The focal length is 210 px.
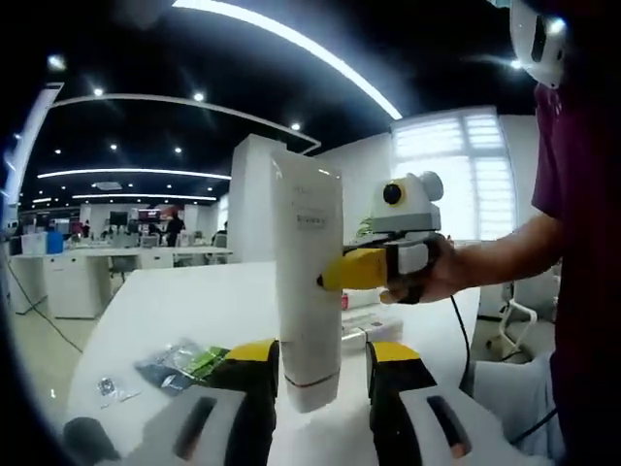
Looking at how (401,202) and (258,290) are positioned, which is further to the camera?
(258,290)

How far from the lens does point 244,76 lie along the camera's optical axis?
163.4 cm

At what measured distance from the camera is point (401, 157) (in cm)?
241.9

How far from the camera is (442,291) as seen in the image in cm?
20.3

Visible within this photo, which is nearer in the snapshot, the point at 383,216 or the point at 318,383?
the point at 318,383

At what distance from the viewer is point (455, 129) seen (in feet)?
6.044

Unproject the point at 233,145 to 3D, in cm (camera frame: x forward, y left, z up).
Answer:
(327.3, 159.9, 187.8)

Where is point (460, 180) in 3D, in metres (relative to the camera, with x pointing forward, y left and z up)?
(1.900, -1.652, 0.768)

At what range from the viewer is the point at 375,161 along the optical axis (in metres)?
2.706

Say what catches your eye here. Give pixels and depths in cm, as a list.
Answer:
- white table [184,311]: 35.7 cm

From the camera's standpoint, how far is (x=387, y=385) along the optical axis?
6.4cm

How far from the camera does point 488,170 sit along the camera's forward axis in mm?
1635

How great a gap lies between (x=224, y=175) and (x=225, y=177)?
0.393 ft

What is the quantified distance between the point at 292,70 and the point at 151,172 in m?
4.052

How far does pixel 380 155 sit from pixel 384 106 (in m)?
0.793

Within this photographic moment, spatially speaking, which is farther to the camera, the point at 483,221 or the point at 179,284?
the point at 483,221

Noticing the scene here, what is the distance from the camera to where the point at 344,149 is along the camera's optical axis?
10.137 feet

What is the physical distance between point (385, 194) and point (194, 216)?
576.8 centimetres
